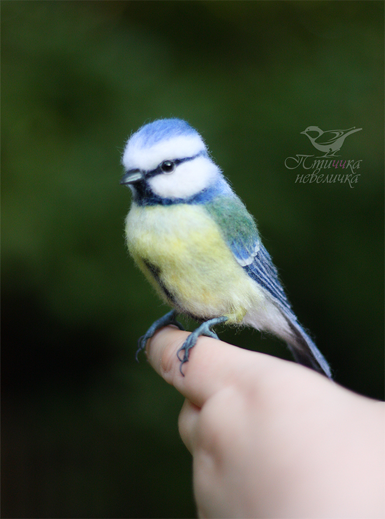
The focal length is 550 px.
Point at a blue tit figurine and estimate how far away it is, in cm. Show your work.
Pixel: (202, 243)
Edges: (135, 133), (329, 377)
Size in the image = √((329 − 135)² + (377 − 133)²) = 312 px
Real size ≈ 9.6 cm
Distance from the camera = focal length × real size / size in the image = 550 × 9.6 / 312 = 16.9 cm
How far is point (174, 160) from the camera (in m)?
0.168
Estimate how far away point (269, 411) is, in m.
0.133
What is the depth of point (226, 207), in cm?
17.4
